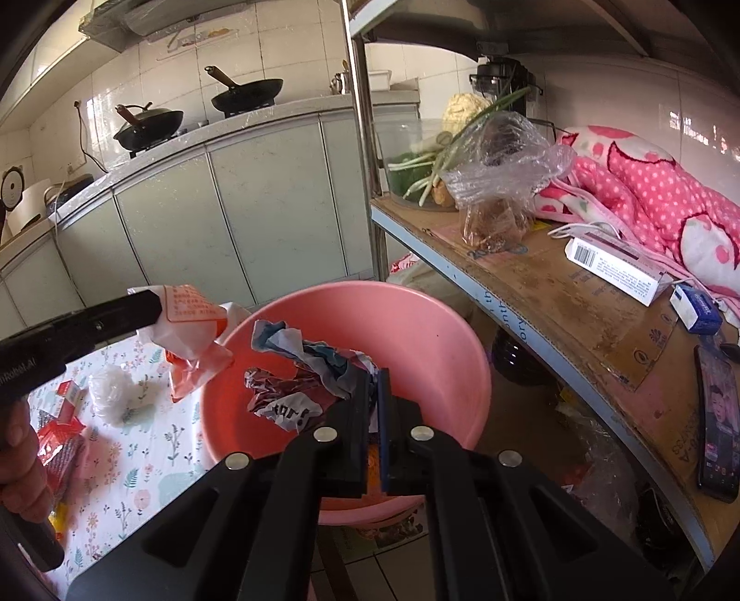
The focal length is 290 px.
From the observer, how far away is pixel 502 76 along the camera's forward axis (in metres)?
0.353

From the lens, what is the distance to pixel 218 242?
902mm

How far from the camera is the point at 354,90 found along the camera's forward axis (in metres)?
0.426

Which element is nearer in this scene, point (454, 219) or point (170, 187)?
point (454, 219)

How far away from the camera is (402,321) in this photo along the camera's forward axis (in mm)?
285

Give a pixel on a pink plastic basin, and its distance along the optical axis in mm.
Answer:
[416,333], 280 mm

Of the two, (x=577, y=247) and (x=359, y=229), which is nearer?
(x=577, y=247)

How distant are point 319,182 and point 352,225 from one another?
0.218 meters

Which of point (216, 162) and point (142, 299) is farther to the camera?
point (216, 162)

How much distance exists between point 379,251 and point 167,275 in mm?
828

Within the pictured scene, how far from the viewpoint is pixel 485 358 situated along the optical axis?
0.630 ft

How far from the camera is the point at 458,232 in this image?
1.193 ft

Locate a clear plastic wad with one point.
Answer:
(111,393)

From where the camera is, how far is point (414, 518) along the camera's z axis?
28.6 centimetres

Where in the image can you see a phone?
(719,416)

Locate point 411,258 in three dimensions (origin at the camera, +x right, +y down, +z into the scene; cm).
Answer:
(13.6, -15.7, 94.4)

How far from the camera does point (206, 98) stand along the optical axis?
0.960m

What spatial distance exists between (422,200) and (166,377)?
0.442 metres

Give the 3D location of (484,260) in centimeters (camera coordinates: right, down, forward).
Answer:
(12.6, -5.0, 29.6)

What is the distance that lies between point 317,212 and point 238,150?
0.374 metres
